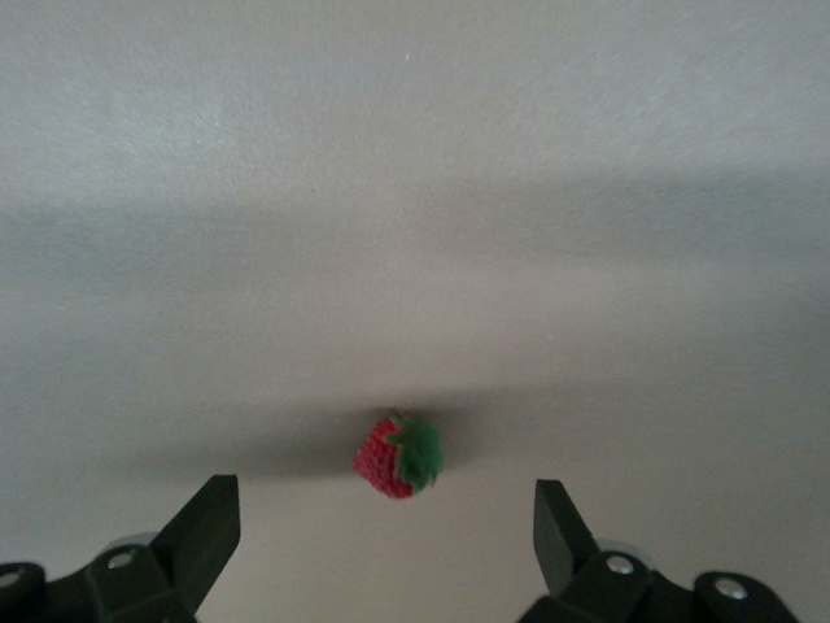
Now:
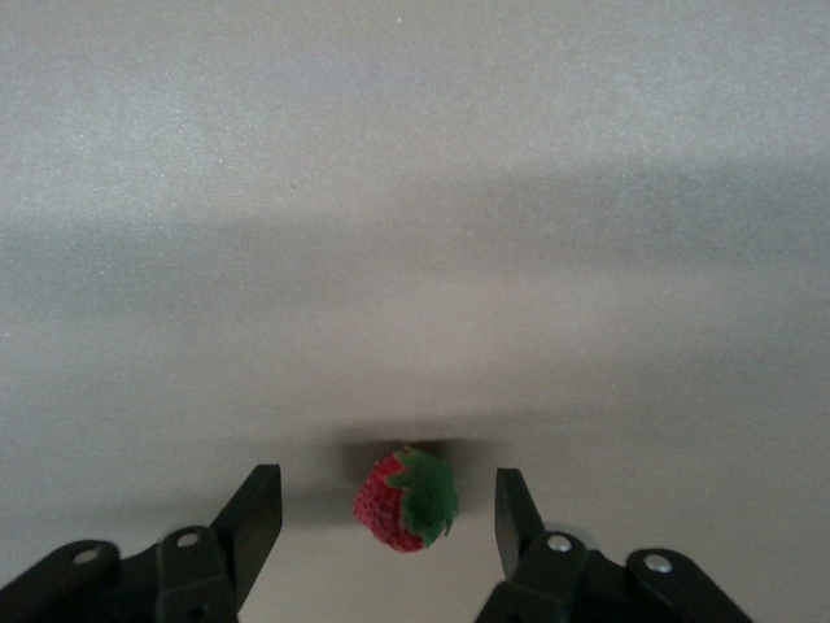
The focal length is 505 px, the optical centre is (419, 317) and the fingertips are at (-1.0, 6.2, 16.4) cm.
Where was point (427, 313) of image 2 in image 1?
[422, 300]
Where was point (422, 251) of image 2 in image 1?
[420, 248]
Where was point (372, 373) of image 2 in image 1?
[373, 349]
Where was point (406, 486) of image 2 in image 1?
[400, 443]
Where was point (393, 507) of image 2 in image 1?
[389, 460]
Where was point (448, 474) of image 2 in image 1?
[434, 435]
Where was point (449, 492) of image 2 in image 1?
[436, 450]
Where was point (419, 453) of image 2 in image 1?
[411, 418]
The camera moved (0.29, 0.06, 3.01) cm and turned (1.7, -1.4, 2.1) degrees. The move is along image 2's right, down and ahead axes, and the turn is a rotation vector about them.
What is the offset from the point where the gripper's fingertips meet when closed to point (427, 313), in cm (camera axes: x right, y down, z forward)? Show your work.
Same point in image 1: (422, 300)
Lens distortion: small
Corrected for the turn = (422, 300) rotated by (-1.7, 1.4, -2.1) degrees = (434, 315)
Parallax in x = 434 - 427 = 7 px, too small to triangulate
Depth ~ 16.3 cm
Right of the camera = (x - centre x) * depth / focal length = (427 - 419) * 16.3 / 505 = 0.3 cm
Down from the camera = (y - centre y) * depth / focal length = (313 - 317) * 16.3 / 505 = -0.1 cm
From the fingertips = (right, down, depth) - fingertips = (0.3, -0.1, 16.3) - (-1.0, 6.2, 16.4) = (1.3, -6.3, -0.1) cm
Is that point where the fingertips would close? no
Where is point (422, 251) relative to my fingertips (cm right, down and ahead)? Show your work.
Same point in image 1: (420, 248)
Lens distortion: small
Corrected for the turn = (420, 248) rotated by (-1.7, 1.4, -2.1) degrees = (430, 263)
Parallax in y = 263 - 251 = 12 px
Pixels from centre = 263 - 317 = -54 px
Depth = (focal length * move down - pixels from centre * move ahead) / parallax = (505 * 0.06 - (-54) * 3.01) / 12 = (30.3 - (-162.54)) / 12 = 192.84 / 12 = 16.1 cm
Right of the camera = (x - centre x) * depth / focal length = (422 - 419) * 16.1 / 505 = 0.1 cm
Down from the camera = (y - centre y) * depth / focal length = (251 - 317) * 16.1 / 505 = -2.1 cm
From the fingertips = (right, down, depth) - fingertips = (0.1, -2.1, 16.1) - (-1.0, 6.2, 16.4) = (1.1, -8.3, -0.3) cm
Is that point where the fingertips would close? no
